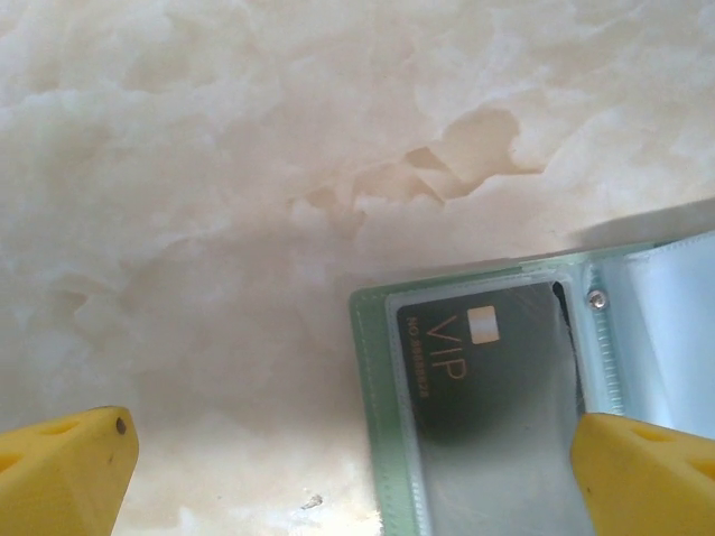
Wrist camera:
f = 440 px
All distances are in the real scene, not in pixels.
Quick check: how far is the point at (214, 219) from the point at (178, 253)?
Looks like 17 mm.

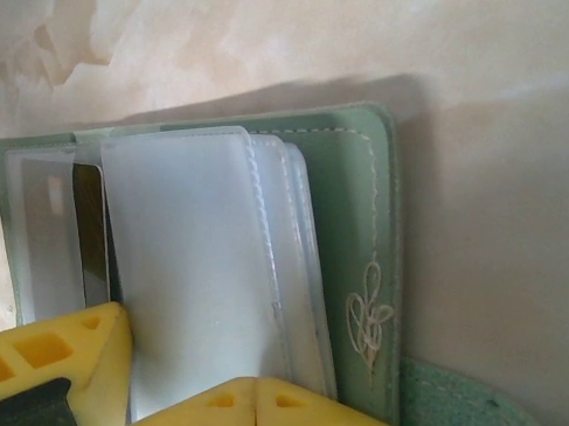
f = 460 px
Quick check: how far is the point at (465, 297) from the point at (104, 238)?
Looks like 92 mm.

